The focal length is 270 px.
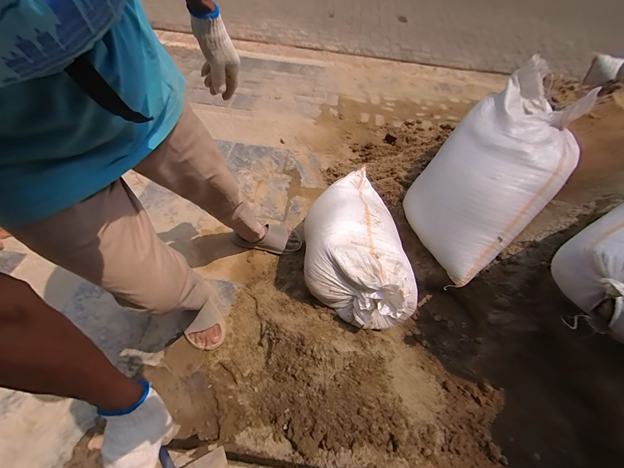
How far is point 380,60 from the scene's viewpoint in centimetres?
229.6

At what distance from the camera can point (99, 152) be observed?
36.9 cm

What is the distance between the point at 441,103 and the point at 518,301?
1.448 meters

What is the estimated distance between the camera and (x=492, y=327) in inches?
31.47

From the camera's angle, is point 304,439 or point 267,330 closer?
point 304,439

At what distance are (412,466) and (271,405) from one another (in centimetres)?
35.0

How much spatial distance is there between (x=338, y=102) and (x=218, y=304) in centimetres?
148.8

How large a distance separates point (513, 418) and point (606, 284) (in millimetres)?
473

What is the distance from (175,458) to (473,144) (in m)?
1.021

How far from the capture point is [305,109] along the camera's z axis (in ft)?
5.452

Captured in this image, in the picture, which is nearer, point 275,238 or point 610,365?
point 610,365

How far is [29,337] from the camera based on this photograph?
0.264m

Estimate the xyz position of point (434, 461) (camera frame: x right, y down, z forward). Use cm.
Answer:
(28.8, 53.4, 62.4)

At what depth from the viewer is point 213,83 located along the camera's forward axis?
554 mm

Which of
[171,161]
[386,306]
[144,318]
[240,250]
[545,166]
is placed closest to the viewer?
[171,161]

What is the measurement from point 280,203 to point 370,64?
1.779 metres

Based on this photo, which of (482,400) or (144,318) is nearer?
(482,400)

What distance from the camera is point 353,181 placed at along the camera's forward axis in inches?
37.94

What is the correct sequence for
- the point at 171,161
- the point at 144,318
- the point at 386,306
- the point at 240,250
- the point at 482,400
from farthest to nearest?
1. the point at 240,250
2. the point at 144,318
3. the point at 482,400
4. the point at 386,306
5. the point at 171,161

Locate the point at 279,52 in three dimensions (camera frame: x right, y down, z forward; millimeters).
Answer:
(-285, -1565, 2294)

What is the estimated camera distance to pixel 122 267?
41.0 centimetres

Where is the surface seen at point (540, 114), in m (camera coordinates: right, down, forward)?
(0.684, -0.359, 0.797)

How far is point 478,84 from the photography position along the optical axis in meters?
2.031
